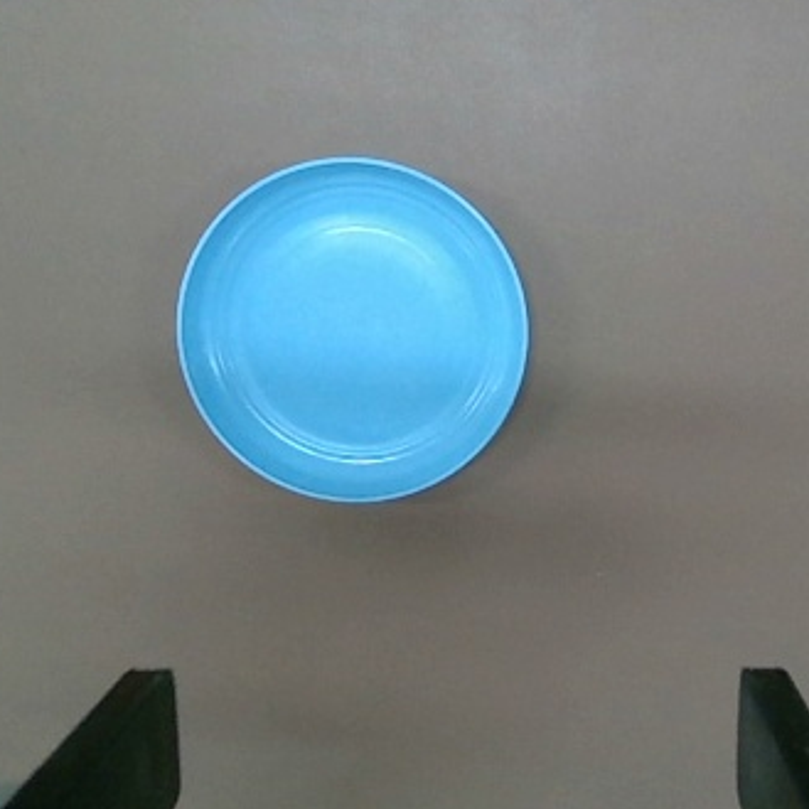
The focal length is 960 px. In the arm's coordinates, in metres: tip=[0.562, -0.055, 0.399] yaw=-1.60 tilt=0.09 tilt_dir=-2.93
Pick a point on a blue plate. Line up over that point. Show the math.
Blue plate: at (350, 330)
Going straight down, the gripper lands at: (488, 316)
Offset right in the picture ≈ -0.081 m
Offset up in the picture ≈ -0.007 m
Picture right, in the arm's axes = (cos(yaw), sin(yaw)) = (cos(-1.60), sin(-1.60)) = (-0.029, -1.000)
Picture up, in the arm's axes = (-sin(yaw), cos(yaw)) = (1.000, -0.029)
Move = offset right * picture right + offset up * picture up = -0.081 * (-0.029, -1.000) + (-0.007) * (1.000, -0.029) = (-0.005, 0.081) m
Target = tip + move = (0.562, -0.055) + (-0.005, 0.081) = (0.557, 0.026) m
Distance to move = sqrt((-0.005)^2 + 0.081^2) = 0.081 m
Lined up to begin with (within 0.02 m)? 0.081 >= 0.02, so no
